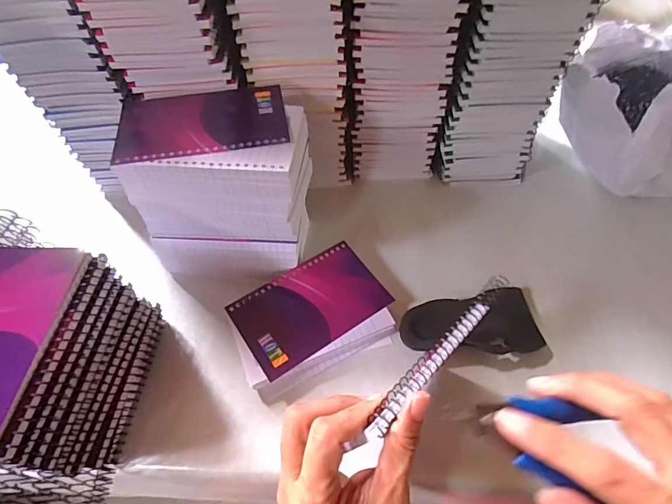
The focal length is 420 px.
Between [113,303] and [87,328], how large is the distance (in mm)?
30

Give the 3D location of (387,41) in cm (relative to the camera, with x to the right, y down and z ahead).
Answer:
(4.4, -17.9, 35.7)

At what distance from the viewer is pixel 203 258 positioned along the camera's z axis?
0.391 meters

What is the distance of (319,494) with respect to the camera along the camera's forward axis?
21.1cm

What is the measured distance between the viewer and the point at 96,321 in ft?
0.935

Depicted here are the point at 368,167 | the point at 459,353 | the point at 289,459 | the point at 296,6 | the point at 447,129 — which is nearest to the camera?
the point at 289,459

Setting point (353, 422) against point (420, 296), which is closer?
point (353, 422)

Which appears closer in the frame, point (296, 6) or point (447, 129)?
point (296, 6)

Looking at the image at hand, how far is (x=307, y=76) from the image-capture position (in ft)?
1.223

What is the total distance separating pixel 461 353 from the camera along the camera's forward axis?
0.366 metres

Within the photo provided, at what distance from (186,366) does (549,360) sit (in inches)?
12.37

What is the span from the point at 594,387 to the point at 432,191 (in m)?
0.305

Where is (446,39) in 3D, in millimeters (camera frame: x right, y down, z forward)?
(92, -177, 353)

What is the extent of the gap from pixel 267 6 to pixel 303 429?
11.92 inches

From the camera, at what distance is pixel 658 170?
16.70 inches

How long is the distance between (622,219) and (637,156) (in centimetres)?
7.2

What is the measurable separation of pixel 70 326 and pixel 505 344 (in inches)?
12.89

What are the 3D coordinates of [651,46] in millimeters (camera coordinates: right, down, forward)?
(358, -232, 478)

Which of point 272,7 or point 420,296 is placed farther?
point 420,296

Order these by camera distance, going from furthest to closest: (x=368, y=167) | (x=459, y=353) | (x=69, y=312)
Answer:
(x=368, y=167) → (x=459, y=353) → (x=69, y=312)

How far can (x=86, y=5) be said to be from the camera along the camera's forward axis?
0.304 metres

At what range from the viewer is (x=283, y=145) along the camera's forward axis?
1.036 feet

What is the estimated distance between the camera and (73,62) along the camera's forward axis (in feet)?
1.140
